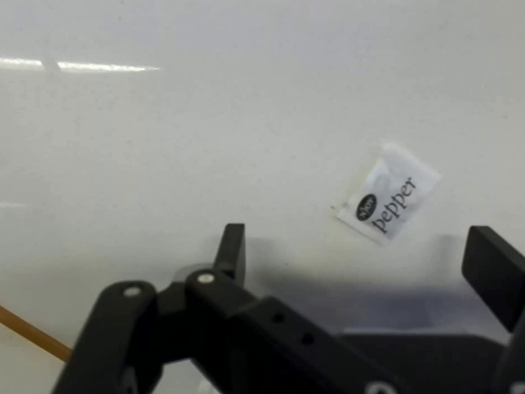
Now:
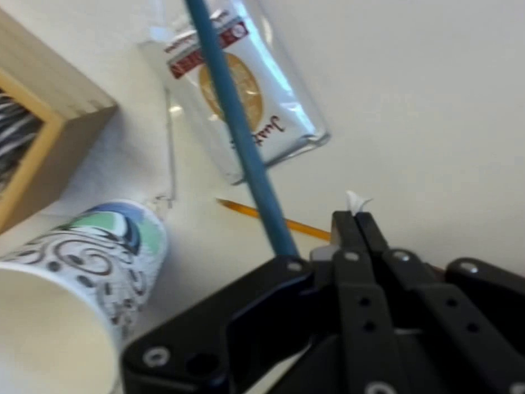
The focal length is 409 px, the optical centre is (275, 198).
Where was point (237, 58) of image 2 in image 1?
out of view
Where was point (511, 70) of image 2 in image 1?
[236, 159]
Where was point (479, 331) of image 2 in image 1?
on the gripper
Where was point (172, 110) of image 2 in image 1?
out of view
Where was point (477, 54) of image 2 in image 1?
[195, 121]
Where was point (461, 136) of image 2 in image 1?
[162, 221]
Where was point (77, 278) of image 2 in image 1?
out of view
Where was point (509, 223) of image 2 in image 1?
hidden
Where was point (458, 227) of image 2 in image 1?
hidden
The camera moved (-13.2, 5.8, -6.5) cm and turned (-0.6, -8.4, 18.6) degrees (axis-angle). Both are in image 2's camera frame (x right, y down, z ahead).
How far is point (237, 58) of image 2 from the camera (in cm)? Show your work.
Match in image 1: out of view, so can't triangulate
Depth: about 23.7 cm
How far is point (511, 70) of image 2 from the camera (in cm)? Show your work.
Match in image 1: (236, 159)
Lens distortion: small
Corrected for the turn = (236, 159) rotated by (0.6, 8.4, -18.6) degrees = (284, 160)
Shift in x = 284 - 511 = -227 px
Pixels from centre = 284 - 275 = 9 px
Depth = (focal length * move right - pixels from centre * move ahead) / shift = (409 * (-13.2) - 9 * (-6.5)) / (-227) = (-5398.8 - (-58.5)) / (-227) = -5340.3 / (-227) = 23.5 cm
